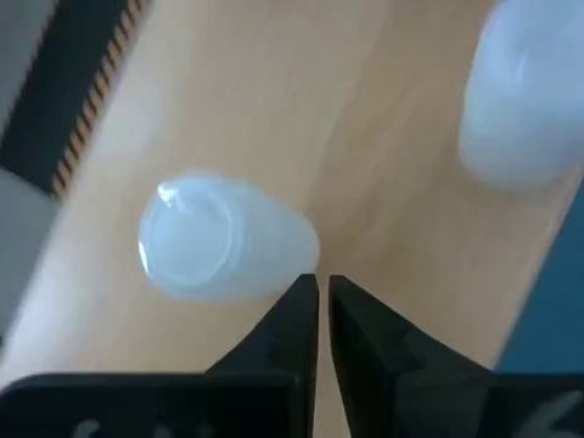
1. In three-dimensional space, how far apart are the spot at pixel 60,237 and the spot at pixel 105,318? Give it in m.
0.048 metres
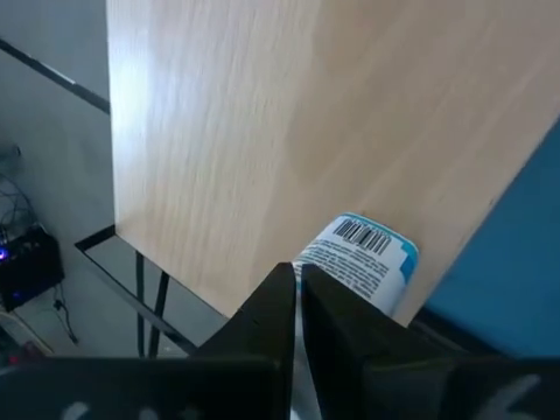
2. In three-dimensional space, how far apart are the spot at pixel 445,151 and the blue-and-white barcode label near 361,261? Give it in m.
0.045 metres
